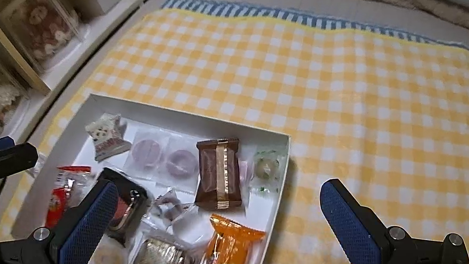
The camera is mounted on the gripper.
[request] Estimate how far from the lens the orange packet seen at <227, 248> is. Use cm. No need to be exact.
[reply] 22 cm
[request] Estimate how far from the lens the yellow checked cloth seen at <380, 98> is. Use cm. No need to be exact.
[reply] 30 cm
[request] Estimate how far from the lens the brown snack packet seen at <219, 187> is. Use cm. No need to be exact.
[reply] 27 cm
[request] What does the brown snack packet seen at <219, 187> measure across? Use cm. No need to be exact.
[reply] 5 cm
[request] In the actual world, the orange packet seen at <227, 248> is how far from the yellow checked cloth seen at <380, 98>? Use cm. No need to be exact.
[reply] 29 cm
